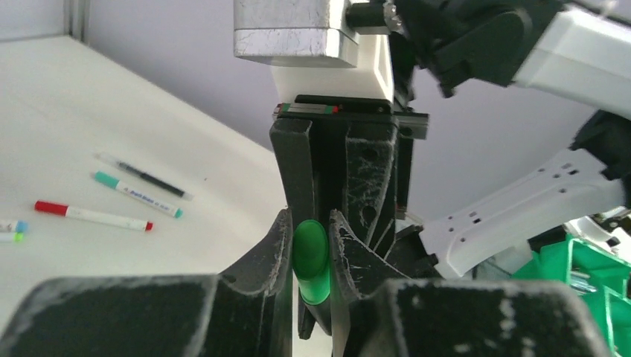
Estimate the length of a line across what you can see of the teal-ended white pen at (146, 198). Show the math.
True size ≈ 11.6 cm
Endpoints: (94, 174), (181, 215)
Apparent size = √((181 - 94)² + (215 - 174)²) = 96 px
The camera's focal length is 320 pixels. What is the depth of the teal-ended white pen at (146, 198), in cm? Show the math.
Depth = focal length · true size / apparent size = 320 · 11.6 / 96 = 38.7 cm
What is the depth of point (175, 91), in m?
0.662
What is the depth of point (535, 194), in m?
0.347
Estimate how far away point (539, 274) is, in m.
0.683
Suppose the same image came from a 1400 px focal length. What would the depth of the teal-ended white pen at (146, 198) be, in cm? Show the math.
Depth = focal length · true size / apparent size = 1400 · 11.6 / 96 = 169.2 cm
